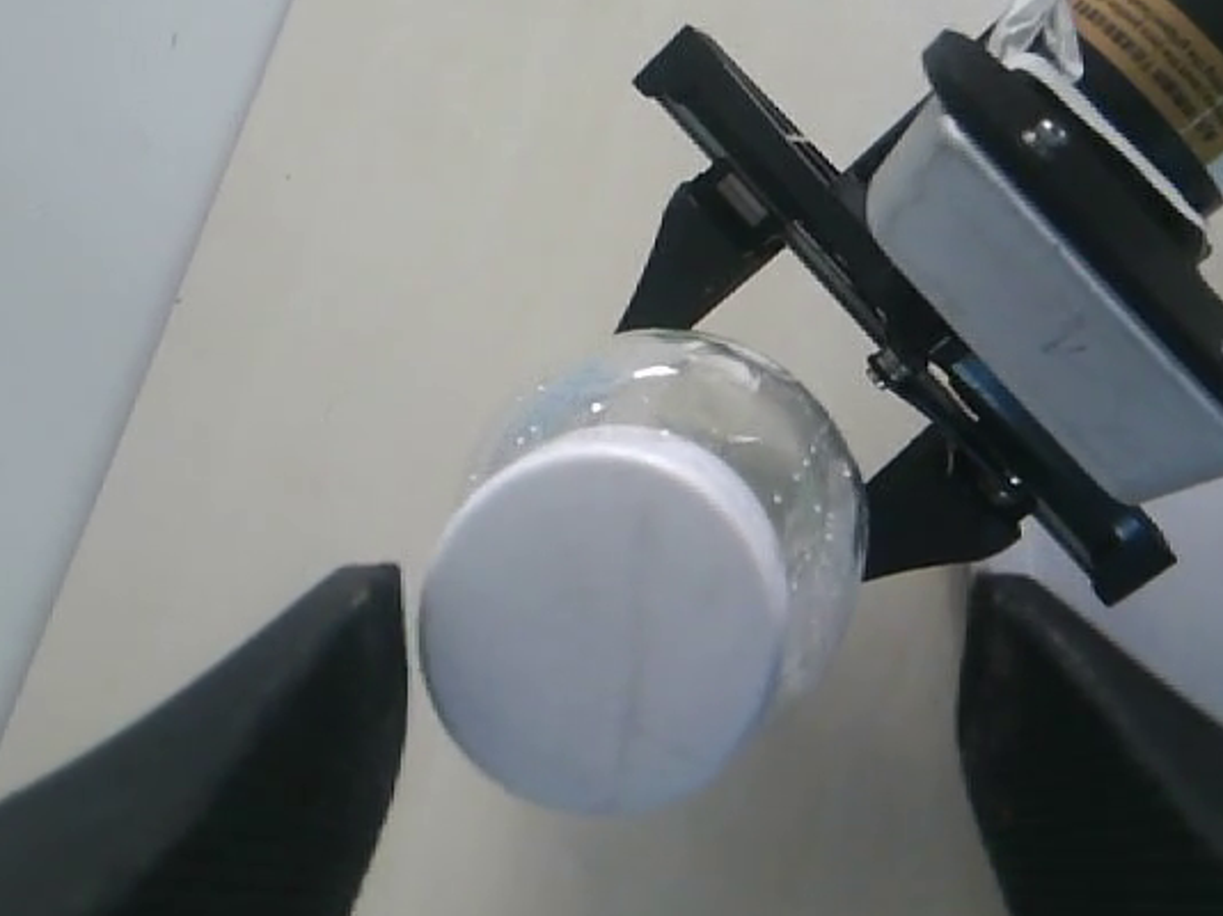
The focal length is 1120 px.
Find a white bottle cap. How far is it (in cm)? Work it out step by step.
Pixel: (608, 585)
Endpoints: (605, 427), (605, 811)
Span in pixels = 811 − 427 = 384 px
Physical span ≈ 3.7 cm
Distance = focal length × physical span / span in pixels = 1120 × 3.7 / 384 = 10.8 cm
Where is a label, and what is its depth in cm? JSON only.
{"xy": [1127, 19], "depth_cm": 22.3}
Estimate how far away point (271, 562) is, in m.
0.386
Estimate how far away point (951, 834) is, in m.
0.300
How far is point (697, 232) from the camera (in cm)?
25.5
